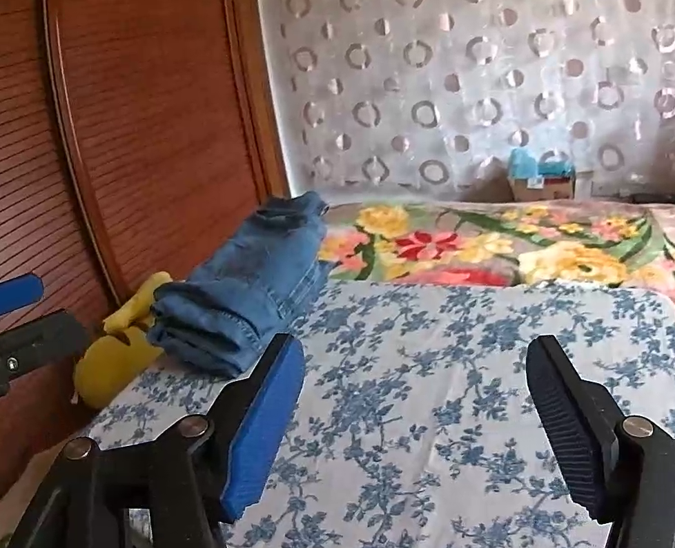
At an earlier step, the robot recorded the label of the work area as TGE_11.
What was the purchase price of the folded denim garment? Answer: The photo cannot show that.
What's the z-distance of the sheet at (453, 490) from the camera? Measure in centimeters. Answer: 31.8
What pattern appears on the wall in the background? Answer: Circles and rings
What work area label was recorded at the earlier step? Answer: TGE_11
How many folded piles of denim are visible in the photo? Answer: One
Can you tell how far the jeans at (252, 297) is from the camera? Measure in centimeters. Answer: 51.6
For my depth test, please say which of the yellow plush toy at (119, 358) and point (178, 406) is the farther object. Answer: yellow plush toy at (119, 358)
